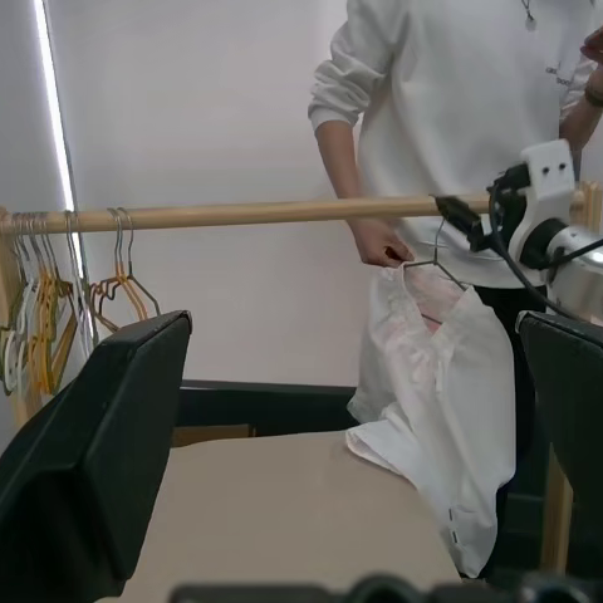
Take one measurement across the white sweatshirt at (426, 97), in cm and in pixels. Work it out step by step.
Real span ~ 47.1 cm
Endpoints: (313, 97), (578, 97)
Apparent span = 578 - 313 = 265 px
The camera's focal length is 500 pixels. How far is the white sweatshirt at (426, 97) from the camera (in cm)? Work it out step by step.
Depth = focal length * real span / apparent span = 500 * 47.1 / 265 = 88.9 cm
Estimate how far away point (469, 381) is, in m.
0.614
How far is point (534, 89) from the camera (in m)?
0.851
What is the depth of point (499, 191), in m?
0.464
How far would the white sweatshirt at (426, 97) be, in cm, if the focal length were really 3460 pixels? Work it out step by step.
Depth = focal length * real span / apparent span = 3460 * 47.1 / 265 = 615.0 cm
